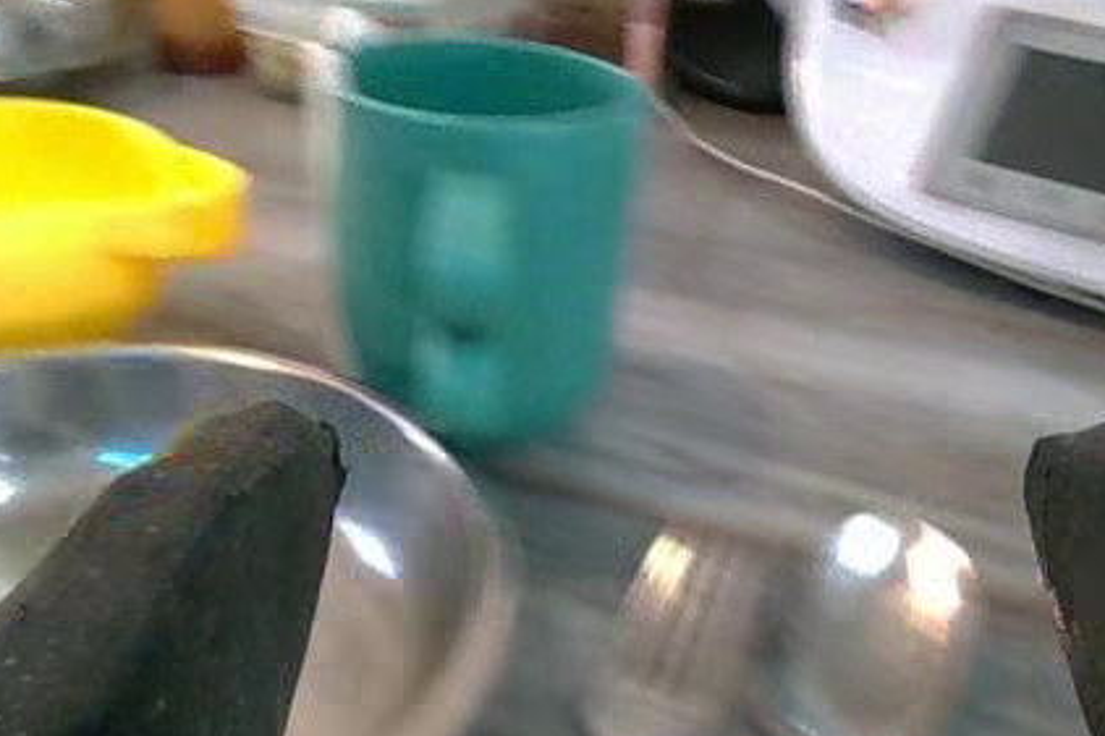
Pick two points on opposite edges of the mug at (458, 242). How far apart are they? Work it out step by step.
Real span ≈ 6.8 cm
Opposite edges: (334, 233), (623, 255)
Span in pixels = √((623 − 334)² + (255 − 233)²) = 290 px
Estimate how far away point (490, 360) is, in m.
0.232
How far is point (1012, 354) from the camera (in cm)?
37.8
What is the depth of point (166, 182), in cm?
30.5
